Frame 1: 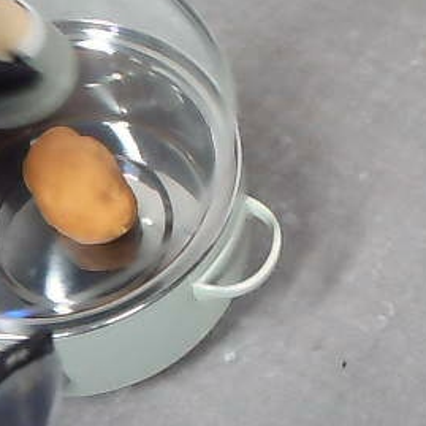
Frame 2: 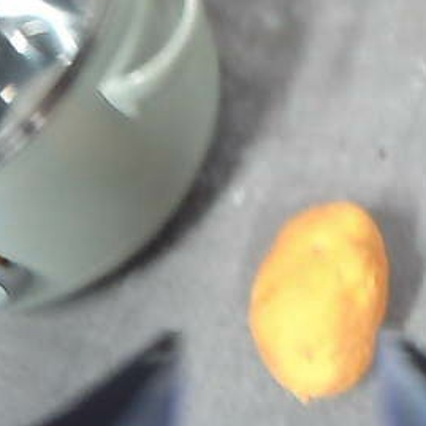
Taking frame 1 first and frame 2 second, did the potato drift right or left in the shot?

Right.

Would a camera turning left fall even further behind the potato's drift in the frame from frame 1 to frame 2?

Yes.

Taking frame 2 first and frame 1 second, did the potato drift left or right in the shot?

Left.

